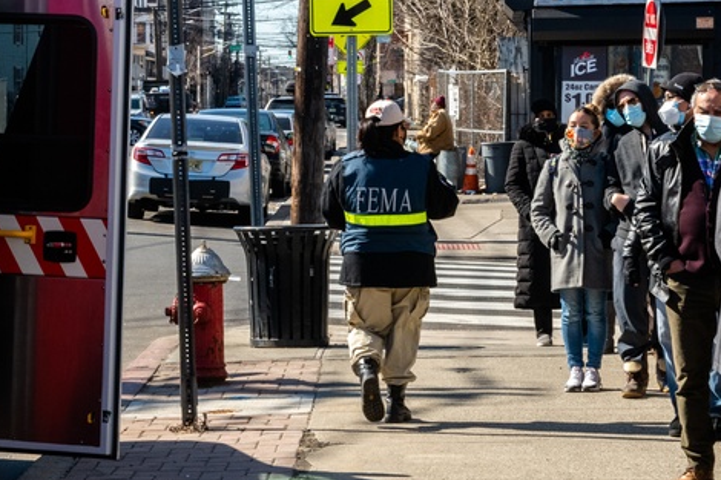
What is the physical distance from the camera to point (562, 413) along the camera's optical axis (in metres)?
10.9

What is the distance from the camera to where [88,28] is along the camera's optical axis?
7.49 meters

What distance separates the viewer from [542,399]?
452 inches

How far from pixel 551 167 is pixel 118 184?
4.93 meters

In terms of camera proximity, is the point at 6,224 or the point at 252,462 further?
the point at 252,462

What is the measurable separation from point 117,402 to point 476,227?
859 inches

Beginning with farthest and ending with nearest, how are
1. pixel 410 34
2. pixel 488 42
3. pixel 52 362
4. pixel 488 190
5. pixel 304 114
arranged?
pixel 410 34 > pixel 488 42 > pixel 488 190 > pixel 304 114 > pixel 52 362

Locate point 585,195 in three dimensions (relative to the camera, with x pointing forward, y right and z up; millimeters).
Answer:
(11431, 1401, 276)

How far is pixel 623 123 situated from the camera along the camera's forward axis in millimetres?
10998

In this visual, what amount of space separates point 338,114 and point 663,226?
42.8m

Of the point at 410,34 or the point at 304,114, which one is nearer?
the point at 304,114

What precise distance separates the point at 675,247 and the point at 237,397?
393 centimetres

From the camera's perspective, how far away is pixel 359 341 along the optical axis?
10.6m

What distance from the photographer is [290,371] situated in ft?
42.1

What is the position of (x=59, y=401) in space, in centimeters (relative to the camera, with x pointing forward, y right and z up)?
(750, -124, -66)

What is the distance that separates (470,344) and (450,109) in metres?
30.9

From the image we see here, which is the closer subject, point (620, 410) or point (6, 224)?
point (6, 224)

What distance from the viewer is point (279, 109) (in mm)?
56025

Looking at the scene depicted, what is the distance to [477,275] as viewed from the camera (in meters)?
21.7

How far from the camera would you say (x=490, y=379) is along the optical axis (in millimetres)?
12472

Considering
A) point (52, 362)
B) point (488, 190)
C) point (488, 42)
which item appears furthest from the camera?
point (488, 42)

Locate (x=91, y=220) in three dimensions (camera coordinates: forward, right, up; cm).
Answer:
(745, -110, 8)

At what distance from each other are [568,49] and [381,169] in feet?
64.9
